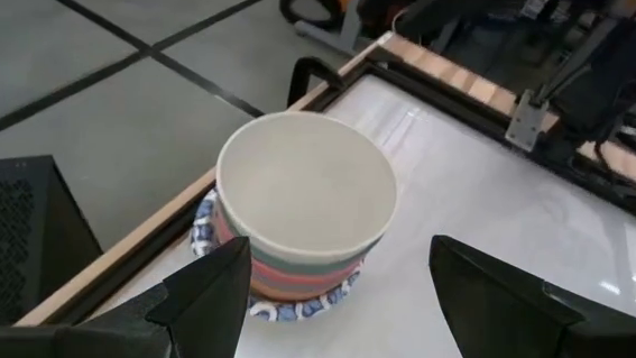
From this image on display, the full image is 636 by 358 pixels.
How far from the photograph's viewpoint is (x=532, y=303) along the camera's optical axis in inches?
2.57

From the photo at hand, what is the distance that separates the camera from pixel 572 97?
22.20 inches

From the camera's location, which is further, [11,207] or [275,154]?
[11,207]

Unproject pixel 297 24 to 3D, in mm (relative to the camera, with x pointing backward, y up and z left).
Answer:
(-2418, 1020, 137)

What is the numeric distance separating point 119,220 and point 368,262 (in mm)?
1142

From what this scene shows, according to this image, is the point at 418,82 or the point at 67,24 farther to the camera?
the point at 67,24

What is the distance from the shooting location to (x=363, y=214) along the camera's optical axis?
324 millimetres

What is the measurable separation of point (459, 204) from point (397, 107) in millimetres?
229

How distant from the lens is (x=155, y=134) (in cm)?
159.1

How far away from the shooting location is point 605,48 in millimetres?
510

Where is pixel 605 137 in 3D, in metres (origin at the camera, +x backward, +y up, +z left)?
(-0.568, 0.063, -0.440)

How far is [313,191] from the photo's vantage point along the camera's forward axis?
0.352m

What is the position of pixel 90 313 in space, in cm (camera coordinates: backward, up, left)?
(-35.2, -13.6, 23.0)

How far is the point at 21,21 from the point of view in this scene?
1.899 meters

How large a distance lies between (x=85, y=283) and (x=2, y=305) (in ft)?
1.134

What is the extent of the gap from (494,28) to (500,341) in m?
3.312

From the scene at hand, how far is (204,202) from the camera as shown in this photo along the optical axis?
1.288 feet

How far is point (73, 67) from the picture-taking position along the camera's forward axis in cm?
175.6

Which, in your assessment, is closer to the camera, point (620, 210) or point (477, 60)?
point (620, 210)

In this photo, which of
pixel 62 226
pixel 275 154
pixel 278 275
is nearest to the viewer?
pixel 278 275

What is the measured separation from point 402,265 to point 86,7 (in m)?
2.513

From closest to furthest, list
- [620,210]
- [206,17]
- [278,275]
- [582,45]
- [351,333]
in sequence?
[278,275], [351,333], [582,45], [620,210], [206,17]

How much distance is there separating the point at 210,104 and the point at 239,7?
41.96 inches
